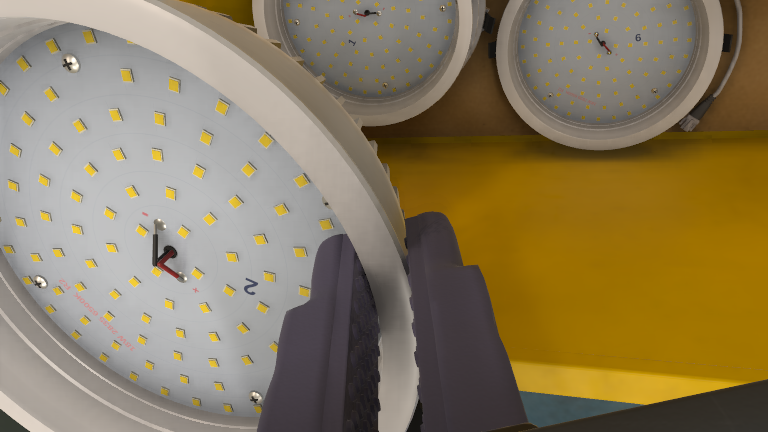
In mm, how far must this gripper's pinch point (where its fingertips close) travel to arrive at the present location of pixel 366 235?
25

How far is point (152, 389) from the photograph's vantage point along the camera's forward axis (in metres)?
0.223

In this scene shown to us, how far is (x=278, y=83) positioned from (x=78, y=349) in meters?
0.156

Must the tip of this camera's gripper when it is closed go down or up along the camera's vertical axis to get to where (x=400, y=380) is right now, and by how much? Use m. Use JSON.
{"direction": "down", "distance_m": 0.029}

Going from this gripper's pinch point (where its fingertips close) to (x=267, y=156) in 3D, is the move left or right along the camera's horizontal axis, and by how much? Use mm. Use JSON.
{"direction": "left", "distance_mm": 32}

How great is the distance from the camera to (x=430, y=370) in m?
0.095

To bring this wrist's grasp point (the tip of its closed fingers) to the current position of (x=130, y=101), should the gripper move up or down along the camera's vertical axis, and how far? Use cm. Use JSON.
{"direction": "up", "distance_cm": 4.1}

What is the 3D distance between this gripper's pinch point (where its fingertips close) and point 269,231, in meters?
0.039

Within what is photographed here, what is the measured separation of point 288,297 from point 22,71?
9.7 centimetres

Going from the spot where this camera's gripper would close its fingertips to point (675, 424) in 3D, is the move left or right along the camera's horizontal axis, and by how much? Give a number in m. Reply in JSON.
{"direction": "right", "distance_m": 0.026}

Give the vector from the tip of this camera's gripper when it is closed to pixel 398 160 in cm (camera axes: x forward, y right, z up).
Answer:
(42.8, 1.2, 6.4)

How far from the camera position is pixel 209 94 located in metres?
0.154

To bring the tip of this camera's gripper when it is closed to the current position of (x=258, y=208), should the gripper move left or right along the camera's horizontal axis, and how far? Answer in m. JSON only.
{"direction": "left", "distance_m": 0.037}

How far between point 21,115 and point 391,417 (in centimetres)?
13.5

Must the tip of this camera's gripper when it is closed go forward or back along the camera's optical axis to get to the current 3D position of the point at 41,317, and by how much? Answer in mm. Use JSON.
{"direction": "forward", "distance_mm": 64}

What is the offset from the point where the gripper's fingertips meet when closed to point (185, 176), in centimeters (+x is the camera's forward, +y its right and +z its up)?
(1.7, -5.7, 2.2)

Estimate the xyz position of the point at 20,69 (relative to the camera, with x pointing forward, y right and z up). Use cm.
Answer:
(16.7, -10.0, 4.0)

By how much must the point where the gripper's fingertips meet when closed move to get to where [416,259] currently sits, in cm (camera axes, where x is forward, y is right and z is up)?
(-2.5, 0.5, 0.1)

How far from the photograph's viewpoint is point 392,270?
131 millimetres

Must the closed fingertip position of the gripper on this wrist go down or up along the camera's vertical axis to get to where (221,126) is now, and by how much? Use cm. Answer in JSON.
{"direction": "up", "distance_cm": 3.4}
